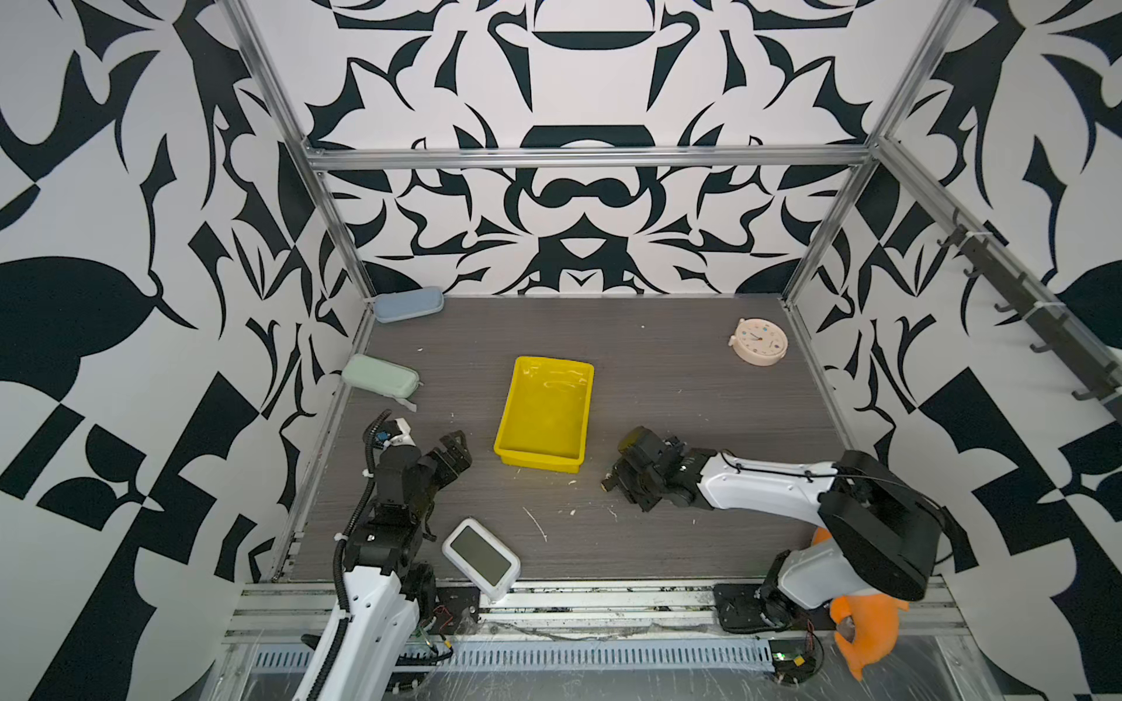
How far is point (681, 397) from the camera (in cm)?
103.4
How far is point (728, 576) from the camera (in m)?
0.79
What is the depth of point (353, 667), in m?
0.48
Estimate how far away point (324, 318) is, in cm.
105.4
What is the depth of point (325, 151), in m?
0.95
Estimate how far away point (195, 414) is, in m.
0.68
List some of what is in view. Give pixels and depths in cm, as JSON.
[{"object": "pink round alarm clock", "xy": [757, 342], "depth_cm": 110.0}, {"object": "yellow plastic bin", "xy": [544, 422], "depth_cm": 97.3}, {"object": "white digital display device", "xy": [495, 571], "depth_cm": 75.7}, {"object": "green glasses case", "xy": [367, 372], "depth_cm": 104.1}]
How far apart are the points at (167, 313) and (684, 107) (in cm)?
95.5
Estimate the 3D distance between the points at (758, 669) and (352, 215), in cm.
122.3
